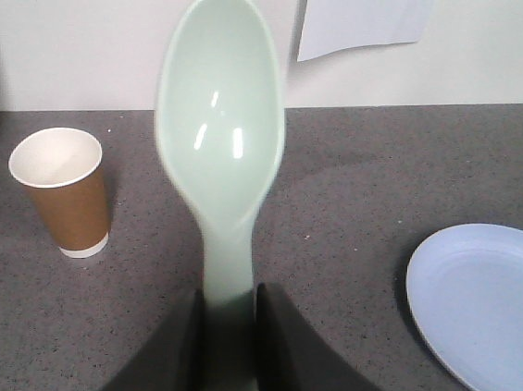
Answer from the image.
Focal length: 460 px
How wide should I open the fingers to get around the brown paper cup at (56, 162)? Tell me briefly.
Around 7.4 centimetres, I'd say.

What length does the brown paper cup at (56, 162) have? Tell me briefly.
close to 13.9 centimetres

